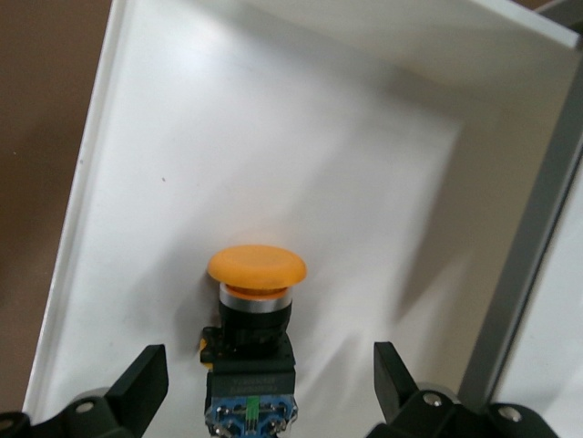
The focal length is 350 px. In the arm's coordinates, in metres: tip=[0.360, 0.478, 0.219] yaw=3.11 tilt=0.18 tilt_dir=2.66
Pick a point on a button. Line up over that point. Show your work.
Button: pixel (256, 342)
Going straight down, the gripper lands at: (270, 348)
Gap right in the image ≈ -0.008 m
Gap up in the image ≈ 0.026 m
Image right, in the arm's axes = (cos(yaw), sin(yaw)) = (cos(3.11), sin(3.11)) = (-1.000, 0.032)
Image up, in the arm's axes = (-sin(yaw), cos(yaw)) = (-0.032, -1.000)
Move = gap right × image right + gap up × image up = -0.008 × (-1.000, 0.032) + 0.026 × (-0.032, -1.000) = (0.007, -0.026) m
Goal = tip + move = (0.360, 0.478) + (0.007, -0.026) = (0.367, 0.452) m
Distance to move = √(0.007² + (-0.026)²) = 0.027 m
Lined up already (within 0.02 m)? 0.027 ≥ 0.02, so no
